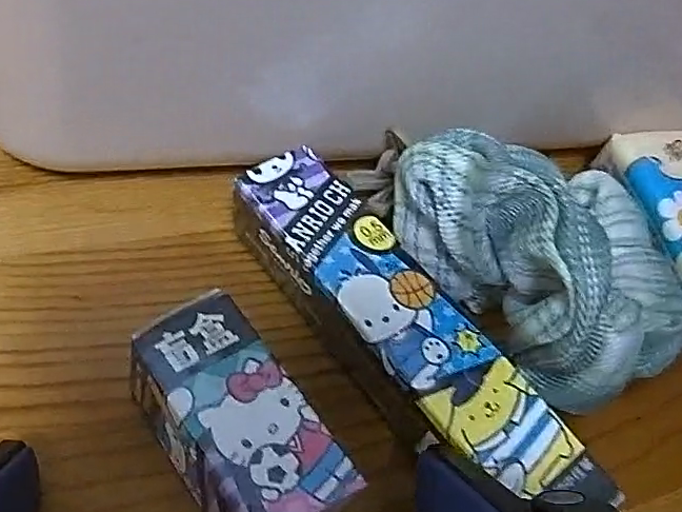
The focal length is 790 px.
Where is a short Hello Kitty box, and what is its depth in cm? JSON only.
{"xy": [238, 428], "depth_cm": 14.6}
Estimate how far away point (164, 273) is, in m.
0.194
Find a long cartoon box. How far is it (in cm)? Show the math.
Location: (401, 337)
Edges: (367, 394), (459, 309)
Size in pixels = sqrt((459 - 367)^2 + (394 - 309)^2) = 125 px
Actual size: about 2.7 cm
Distance = focal length * actual size / size in pixels = 790 * 2.7 / 125 = 17.1 cm
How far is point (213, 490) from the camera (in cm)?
14.6
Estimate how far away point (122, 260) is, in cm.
19.5
